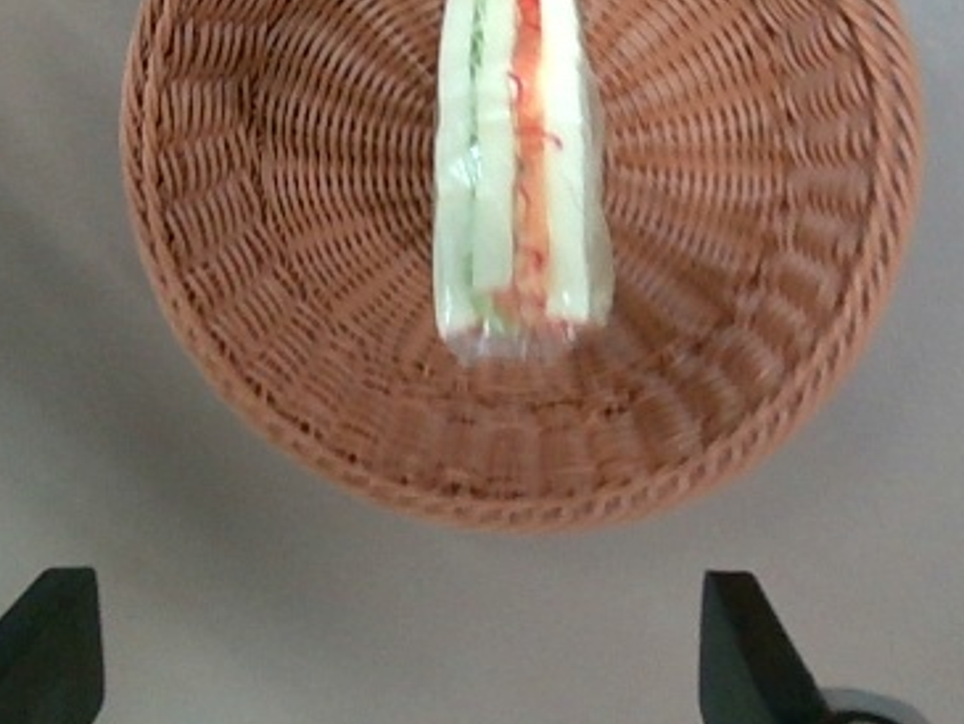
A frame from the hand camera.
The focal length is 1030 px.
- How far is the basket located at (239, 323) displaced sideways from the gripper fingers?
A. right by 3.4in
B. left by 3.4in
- B
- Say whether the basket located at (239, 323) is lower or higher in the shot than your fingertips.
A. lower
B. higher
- B
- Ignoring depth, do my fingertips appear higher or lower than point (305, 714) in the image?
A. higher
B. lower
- A
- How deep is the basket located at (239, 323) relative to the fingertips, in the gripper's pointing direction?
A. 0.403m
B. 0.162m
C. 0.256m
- C
